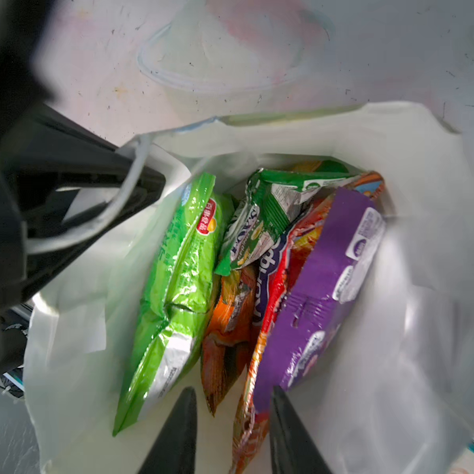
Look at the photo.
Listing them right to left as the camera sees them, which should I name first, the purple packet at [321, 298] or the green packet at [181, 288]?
the purple packet

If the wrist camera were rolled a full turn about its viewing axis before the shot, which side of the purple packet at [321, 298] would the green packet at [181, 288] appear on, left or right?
left

